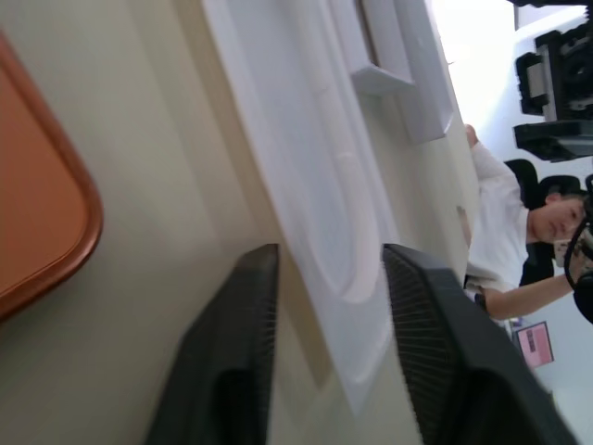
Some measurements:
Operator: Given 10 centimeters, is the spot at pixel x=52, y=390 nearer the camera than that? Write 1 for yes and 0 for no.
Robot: 1
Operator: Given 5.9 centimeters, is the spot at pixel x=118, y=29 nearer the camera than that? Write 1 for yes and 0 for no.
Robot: 0
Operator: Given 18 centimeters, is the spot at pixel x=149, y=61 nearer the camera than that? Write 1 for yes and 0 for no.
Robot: 1
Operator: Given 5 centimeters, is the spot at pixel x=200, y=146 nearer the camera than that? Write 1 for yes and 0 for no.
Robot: 0
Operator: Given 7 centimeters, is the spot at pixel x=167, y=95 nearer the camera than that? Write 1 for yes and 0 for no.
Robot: 0
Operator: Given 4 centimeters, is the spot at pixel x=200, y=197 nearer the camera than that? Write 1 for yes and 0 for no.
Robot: 0
